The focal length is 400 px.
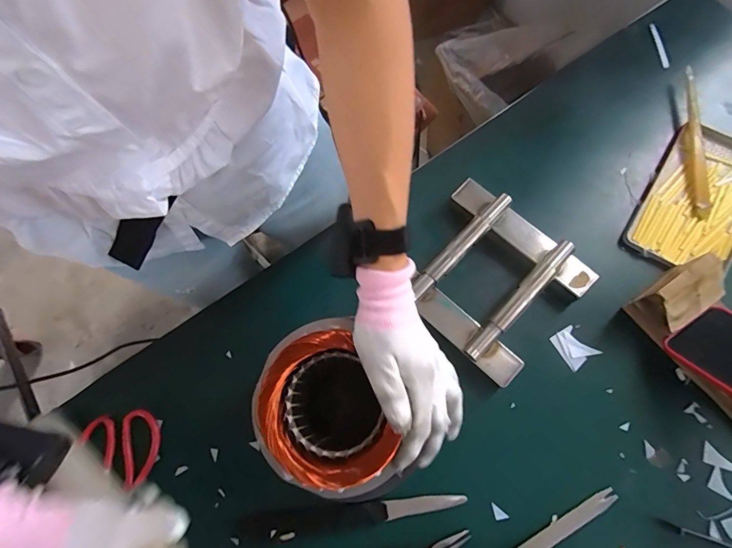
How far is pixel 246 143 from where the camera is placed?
0.368 meters

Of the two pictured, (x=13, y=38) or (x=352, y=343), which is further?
(x=352, y=343)

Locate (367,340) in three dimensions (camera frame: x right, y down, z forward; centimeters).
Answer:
(0.1, 5.4, 32.2)

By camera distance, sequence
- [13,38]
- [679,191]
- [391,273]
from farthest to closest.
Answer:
[679,191] > [391,273] > [13,38]

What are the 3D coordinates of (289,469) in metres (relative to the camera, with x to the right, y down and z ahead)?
(-0.061, 0.157, 0.319)

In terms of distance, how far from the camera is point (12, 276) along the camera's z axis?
135.0 centimetres

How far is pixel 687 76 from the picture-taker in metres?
0.534

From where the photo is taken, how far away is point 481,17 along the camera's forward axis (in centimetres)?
146.9

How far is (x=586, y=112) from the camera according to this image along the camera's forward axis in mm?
561

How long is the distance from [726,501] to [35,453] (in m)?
0.646

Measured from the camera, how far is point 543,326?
477 mm

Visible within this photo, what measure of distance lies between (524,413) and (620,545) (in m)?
0.151

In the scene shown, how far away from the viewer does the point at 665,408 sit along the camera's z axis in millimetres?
442

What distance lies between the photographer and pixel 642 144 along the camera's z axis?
528 mm

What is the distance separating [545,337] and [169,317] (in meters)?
1.093

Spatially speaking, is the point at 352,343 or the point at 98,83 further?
the point at 352,343

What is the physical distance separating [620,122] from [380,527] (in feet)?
1.939

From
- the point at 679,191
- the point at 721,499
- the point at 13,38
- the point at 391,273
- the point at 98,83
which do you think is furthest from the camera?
the point at 679,191

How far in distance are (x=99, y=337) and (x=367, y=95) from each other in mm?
1297

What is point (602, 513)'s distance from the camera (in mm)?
417

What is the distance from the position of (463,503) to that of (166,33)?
481mm

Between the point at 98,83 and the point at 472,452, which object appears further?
the point at 472,452

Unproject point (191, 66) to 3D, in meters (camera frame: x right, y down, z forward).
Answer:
(-0.102, -0.121, 0.232)
